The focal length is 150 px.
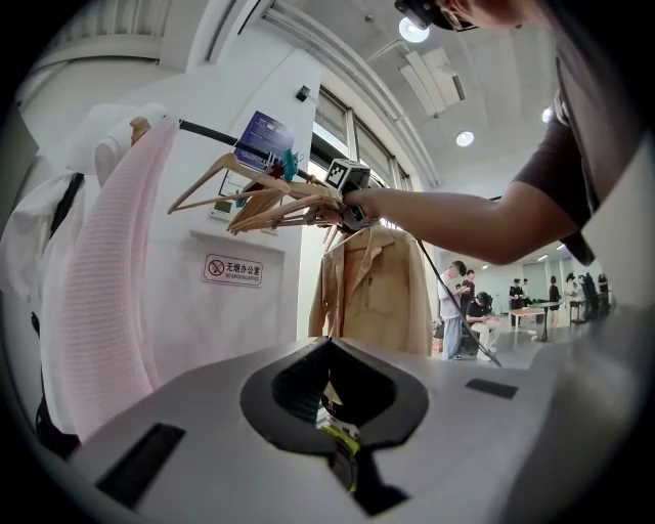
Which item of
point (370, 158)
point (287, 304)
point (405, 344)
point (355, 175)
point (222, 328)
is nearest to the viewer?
point (355, 175)

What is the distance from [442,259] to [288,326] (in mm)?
4365

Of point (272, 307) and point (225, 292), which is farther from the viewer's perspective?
point (272, 307)

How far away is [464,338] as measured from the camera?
190.2cm

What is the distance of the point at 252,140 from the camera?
64.6cm

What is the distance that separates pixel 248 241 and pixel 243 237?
0.083 ft

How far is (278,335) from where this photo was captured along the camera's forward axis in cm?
67.6

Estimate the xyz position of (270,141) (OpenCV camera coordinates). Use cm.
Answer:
(-33.0, -68.7, 72.2)

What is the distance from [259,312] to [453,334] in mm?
2712

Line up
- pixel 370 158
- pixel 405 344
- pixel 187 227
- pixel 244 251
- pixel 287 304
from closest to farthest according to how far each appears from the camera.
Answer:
pixel 405 344
pixel 187 227
pixel 244 251
pixel 287 304
pixel 370 158

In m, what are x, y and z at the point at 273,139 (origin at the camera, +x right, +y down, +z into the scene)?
(-0.320, -0.715, 0.738)

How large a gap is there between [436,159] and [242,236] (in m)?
5.599

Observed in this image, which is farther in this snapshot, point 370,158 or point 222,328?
point 370,158

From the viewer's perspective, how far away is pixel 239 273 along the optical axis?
613 millimetres

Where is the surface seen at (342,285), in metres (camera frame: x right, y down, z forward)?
(0.056, 0.095, 0.615)

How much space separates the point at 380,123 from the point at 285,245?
3.445m

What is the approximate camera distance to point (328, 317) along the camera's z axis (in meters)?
0.732

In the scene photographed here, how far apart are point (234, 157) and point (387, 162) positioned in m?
3.741

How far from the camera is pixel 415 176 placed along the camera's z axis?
11.829ft

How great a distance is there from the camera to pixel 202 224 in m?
0.500

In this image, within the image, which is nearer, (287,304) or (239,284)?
(239,284)

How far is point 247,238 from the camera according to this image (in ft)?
2.015

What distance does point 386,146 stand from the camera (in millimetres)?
2979
